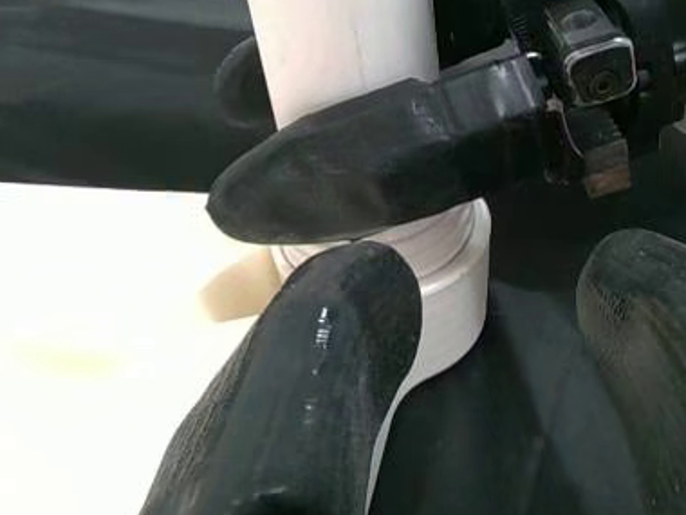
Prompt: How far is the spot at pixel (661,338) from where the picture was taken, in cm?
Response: 6.9 centimetres

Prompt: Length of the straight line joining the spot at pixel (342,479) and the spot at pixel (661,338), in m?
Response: 0.034 metres

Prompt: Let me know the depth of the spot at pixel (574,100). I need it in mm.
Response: 125 millimetres

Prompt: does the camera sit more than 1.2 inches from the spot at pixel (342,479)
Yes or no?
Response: yes

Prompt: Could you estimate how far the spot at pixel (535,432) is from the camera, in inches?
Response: 7.5 inches

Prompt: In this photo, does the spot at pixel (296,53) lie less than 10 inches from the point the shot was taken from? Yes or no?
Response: yes

